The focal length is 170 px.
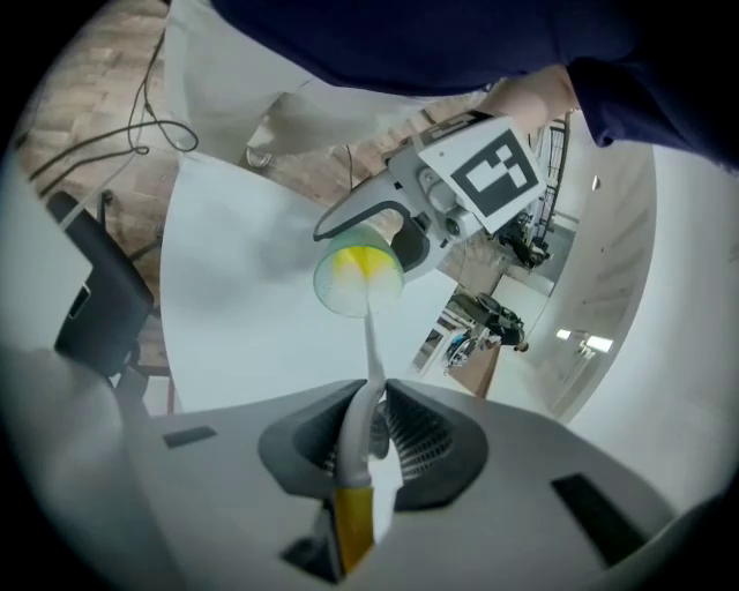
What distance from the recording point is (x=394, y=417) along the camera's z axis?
8.7 centimetres

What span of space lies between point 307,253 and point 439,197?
10.04 inches

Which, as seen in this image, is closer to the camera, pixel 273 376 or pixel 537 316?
pixel 273 376

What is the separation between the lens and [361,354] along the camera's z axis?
2.074 feet

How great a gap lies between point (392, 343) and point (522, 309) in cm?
517.6

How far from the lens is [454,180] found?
0.104 meters

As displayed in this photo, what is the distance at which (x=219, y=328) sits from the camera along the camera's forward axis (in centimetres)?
25.6

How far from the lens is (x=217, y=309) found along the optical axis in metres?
0.242

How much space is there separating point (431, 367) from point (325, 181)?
181.0 centimetres

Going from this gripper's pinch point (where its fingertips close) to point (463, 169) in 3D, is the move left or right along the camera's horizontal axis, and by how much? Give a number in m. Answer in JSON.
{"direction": "right", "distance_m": 0.067}

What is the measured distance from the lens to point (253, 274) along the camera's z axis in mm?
262

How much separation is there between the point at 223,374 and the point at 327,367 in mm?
305

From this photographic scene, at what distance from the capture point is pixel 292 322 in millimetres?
364

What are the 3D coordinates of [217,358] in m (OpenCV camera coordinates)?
(-0.320, 0.132, 0.273)

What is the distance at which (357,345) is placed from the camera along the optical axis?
0.579 meters

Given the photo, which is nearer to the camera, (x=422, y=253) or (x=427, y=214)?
(x=427, y=214)

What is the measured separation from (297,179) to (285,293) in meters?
1.075

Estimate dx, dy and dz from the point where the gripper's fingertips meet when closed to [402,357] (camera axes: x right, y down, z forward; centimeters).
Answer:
(17.0, 32.3, 88.5)

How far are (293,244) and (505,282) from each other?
5806mm

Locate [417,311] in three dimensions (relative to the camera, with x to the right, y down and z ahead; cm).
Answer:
(19.6, 8.0, 78.5)

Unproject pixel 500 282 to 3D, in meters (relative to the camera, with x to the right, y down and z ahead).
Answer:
(3.751, -0.343, 4.561)

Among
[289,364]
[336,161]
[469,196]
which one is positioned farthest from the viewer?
[336,161]

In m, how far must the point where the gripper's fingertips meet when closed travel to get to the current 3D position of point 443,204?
0.145

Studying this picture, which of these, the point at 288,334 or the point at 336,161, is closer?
the point at 288,334

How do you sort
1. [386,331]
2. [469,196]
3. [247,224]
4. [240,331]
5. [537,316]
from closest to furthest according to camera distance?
[469,196], [247,224], [240,331], [386,331], [537,316]

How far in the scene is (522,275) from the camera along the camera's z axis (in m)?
4.162

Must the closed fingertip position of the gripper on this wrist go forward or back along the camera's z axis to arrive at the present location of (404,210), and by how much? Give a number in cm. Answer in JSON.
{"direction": "forward", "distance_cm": 4.9}
